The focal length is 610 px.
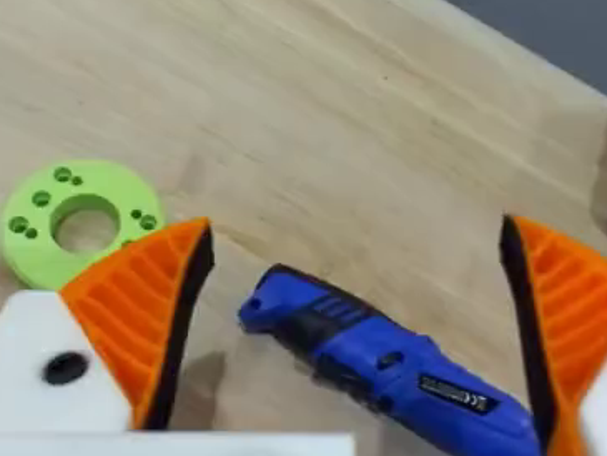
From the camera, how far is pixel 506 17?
148.9 centimetres

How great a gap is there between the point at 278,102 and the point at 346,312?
179mm

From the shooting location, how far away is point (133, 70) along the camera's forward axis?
0.436 m

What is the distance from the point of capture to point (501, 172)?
48.2 cm

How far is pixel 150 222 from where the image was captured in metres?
0.375

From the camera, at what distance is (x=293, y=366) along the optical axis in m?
0.377

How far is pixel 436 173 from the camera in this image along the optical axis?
0.466 m

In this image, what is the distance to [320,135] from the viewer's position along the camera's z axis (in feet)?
1.485

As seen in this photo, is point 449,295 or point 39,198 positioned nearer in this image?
point 39,198

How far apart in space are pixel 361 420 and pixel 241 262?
0.405ft

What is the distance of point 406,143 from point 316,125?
0.239 ft

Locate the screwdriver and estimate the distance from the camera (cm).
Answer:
[388,373], 34.8 cm

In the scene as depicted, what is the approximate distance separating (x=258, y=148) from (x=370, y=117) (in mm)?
97

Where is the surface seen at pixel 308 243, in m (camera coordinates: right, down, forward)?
(0.004, 0.010, 0.414)

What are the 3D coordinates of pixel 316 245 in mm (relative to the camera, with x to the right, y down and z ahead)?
(9, 12, 415)

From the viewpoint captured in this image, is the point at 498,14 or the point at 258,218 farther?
the point at 498,14

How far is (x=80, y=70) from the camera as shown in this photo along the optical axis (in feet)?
1.394

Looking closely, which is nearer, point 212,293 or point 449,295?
point 212,293
